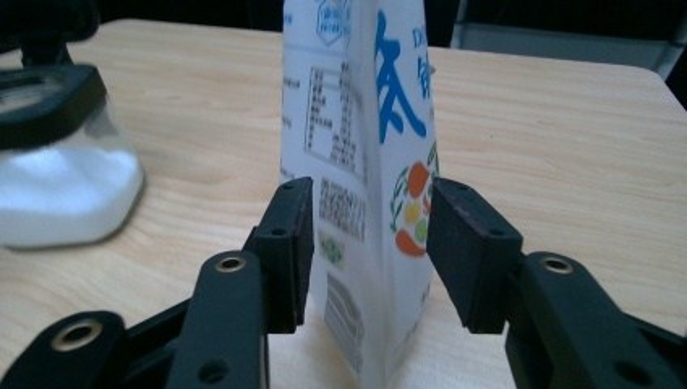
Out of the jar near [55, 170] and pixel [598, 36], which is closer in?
the jar near [55, 170]
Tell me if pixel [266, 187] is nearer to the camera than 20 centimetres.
no
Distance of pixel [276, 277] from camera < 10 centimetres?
yes
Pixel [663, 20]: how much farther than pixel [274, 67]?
about 78.1 centimetres
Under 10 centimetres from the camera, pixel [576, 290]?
yes
